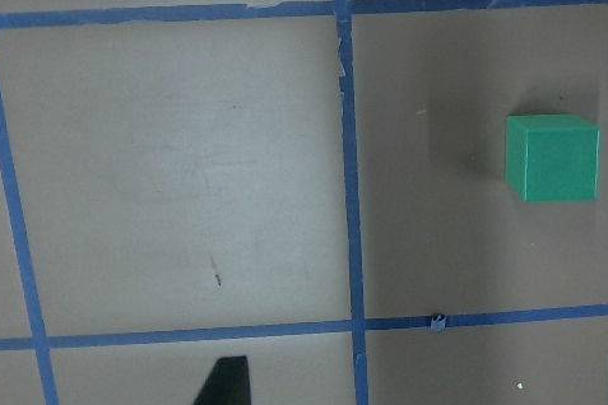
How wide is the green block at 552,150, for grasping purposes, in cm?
6.2cm
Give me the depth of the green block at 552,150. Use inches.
15.2in
